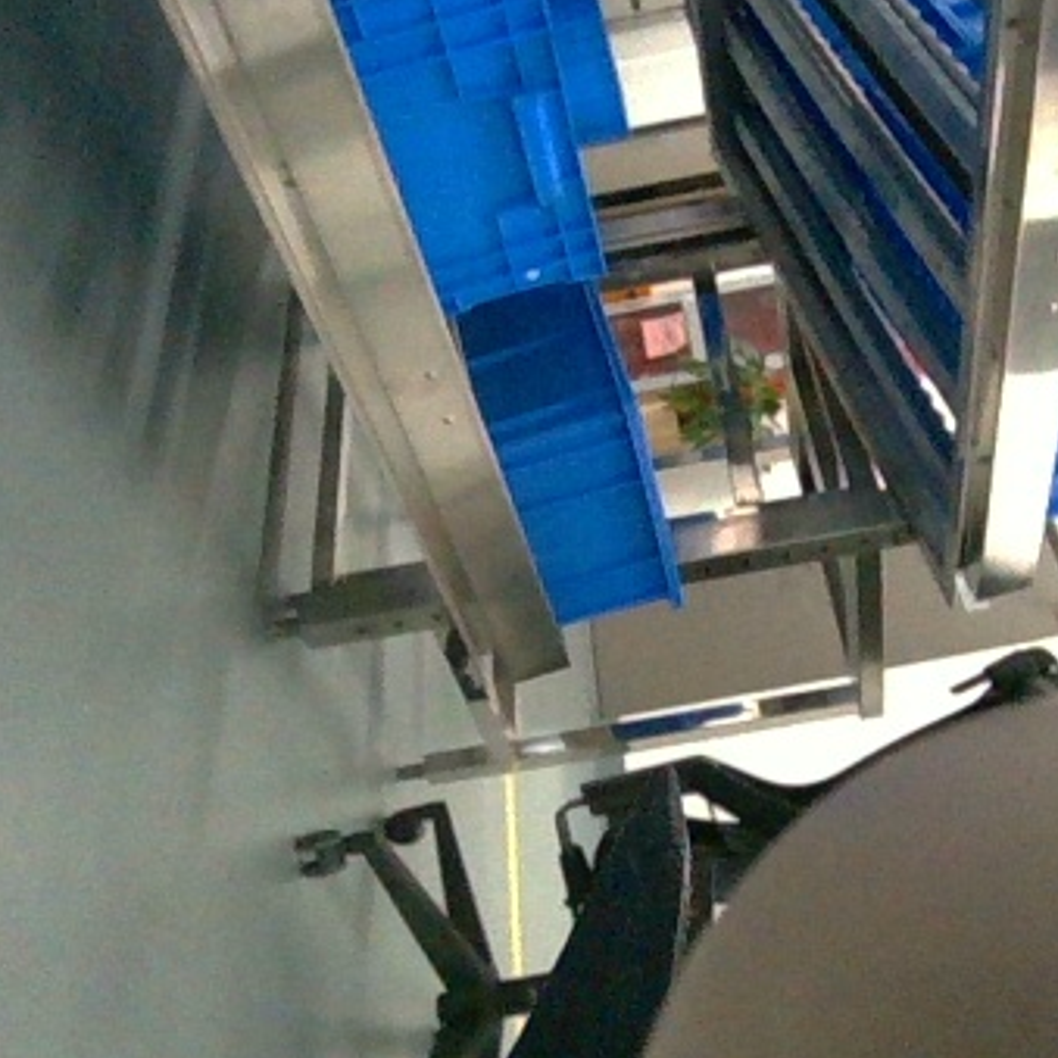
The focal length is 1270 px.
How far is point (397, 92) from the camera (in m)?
0.96
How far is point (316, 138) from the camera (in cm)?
88.5
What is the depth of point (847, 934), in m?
0.08
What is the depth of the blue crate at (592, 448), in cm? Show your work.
Actual size ≈ 14.0 cm
Opposite edges: (508, 478), (643, 431)
Size in the image = √((643 - 508)² + (478 - 431)²) = 143 px
Distance from the camera = focal length · actual size / size in the image = 1270 · 14.0 / 143 = 124.3 cm
